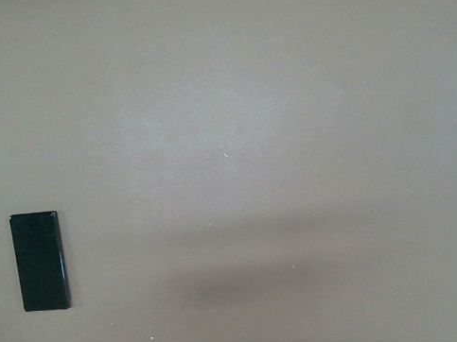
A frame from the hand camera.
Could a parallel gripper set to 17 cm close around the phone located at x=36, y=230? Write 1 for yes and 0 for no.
1
